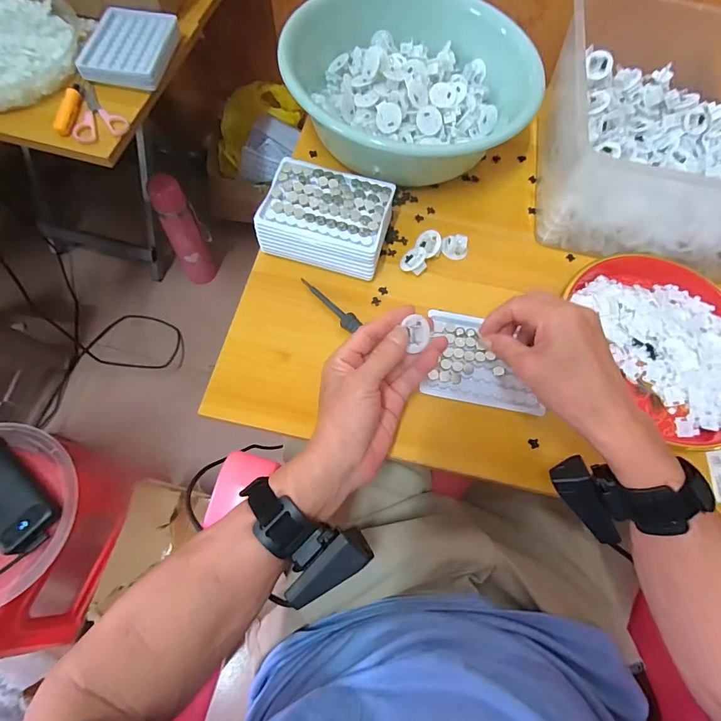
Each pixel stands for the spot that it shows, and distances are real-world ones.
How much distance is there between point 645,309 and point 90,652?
1.853 ft

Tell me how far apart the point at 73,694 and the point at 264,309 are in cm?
32.0

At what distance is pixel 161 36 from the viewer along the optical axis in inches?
20.17

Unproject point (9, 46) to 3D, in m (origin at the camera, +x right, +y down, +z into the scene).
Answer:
(-0.419, -0.375, 0.485)

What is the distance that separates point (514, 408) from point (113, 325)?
32.30 inches

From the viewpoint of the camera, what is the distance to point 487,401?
41.1 centimetres

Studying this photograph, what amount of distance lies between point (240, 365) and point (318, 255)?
0.457 ft

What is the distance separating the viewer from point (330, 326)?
17.07 inches

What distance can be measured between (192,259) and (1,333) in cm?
34.9

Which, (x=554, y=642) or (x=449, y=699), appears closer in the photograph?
(x=449, y=699)

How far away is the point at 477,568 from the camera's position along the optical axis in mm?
364

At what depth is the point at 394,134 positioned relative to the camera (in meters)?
0.494

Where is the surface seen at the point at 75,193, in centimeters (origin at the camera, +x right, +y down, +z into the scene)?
(-59.6, -35.0, 85.1)

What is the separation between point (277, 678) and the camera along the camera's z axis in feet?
1.107

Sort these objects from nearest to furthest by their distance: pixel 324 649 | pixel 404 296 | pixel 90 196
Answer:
pixel 324 649
pixel 404 296
pixel 90 196

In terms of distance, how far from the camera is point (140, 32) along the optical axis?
0.517m

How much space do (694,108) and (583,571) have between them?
0.564 m

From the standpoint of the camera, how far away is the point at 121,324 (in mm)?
858

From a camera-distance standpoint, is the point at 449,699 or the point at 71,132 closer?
the point at 449,699

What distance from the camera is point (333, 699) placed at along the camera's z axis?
0.265 m

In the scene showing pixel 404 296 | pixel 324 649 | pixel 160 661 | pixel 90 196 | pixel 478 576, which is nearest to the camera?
pixel 160 661

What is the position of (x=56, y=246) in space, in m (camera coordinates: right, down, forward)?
(-0.662, -0.248, 0.887)
